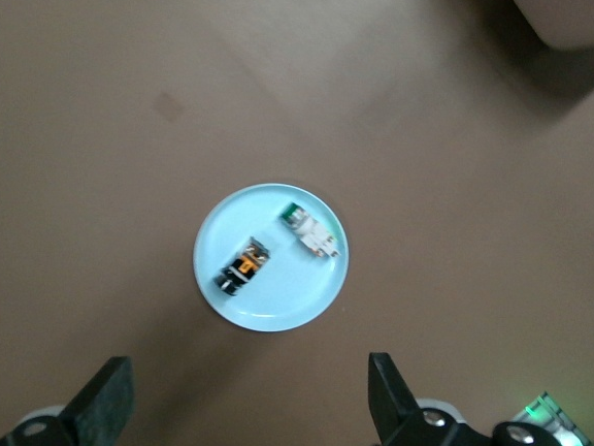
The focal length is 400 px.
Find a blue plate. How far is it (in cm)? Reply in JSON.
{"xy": [297, 284], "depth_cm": 50.3}
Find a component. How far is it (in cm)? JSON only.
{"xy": [312, 233], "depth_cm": 45.9}
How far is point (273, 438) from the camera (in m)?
0.540
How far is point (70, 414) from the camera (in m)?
0.114
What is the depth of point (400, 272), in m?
0.516
